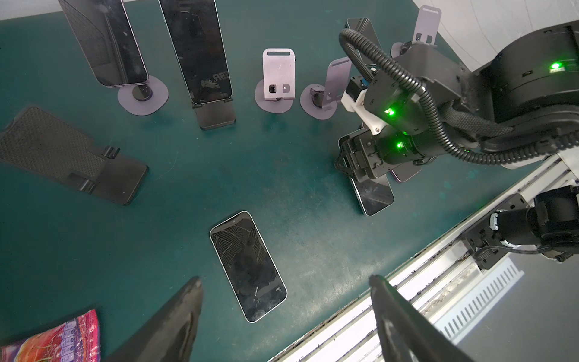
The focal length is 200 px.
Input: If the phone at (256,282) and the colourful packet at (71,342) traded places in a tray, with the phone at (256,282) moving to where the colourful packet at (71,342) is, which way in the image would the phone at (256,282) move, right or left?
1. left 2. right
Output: 1.
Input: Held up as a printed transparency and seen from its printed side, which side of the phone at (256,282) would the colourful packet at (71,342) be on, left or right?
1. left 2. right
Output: 1.
